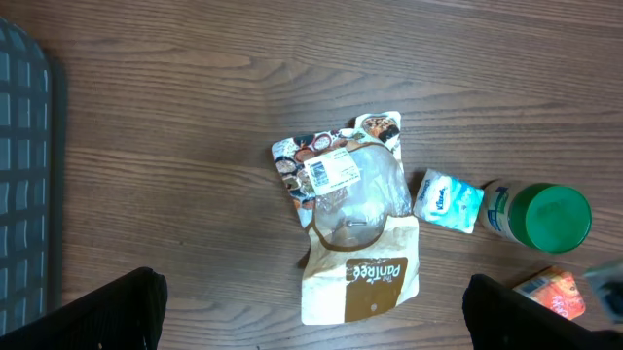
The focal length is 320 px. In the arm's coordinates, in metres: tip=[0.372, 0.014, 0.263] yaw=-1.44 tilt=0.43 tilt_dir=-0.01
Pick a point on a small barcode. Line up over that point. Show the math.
Small barcode: at (321, 180)
Where the gripper would land: (297, 200)
Error right in the image: about 0.024 m
Error up in the image: about 0.022 m
Image right, in the arm's axes = (cos(yaw), sin(yaw)) = (cos(-1.44), sin(-1.44)) = (0.130, -0.991)
Image up, in the arm's axes = (-sin(yaw), cos(yaw)) = (0.991, 0.130)
Move = error right * image right + error up * image up = 0.024 * (0.130, -0.991) + 0.022 * (0.991, 0.130) = (0.025, -0.021) m
New position = tip + move = (0.372, 0.014) + (0.025, -0.021) = (0.397, -0.007) m
Distance to move = sqrt(0.025^2 + (-0.021)^2) = 0.033 m
Lined up already (within 0.02 m)? 0.033 >= 0.02, so no
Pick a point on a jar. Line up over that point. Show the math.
Jar: at (535, 213)
Where the gripper would land: (297, 200)
Error right in the image: about 0.222 m
Error up in the image: about -0.005 m
Image right, in the arm's axes = (cos(yaw), sin(yaw)) = (cos(-1.44), sin(-1.44)) = (0.130, -0.991)
Image up, in the arm's axes = (-sin(yaw), cos(yaw)) = (0.991, 0.130)
Move = error right * image right + error up * image up = 0.222 * (0.130, -0.991) + (-0.005) * (0.991, 0.130) = (0.024, -0.221) m
New position = tip + move = (0.372, 0.014) + (0.024, -0.221) = (0.396, -0.207) m
Distance to move = sqrt(0.024^2 + (-0.221)^2) = 0.222 m
Lined up already (within 0.02 m)? 0.222 >= 0.02, so no
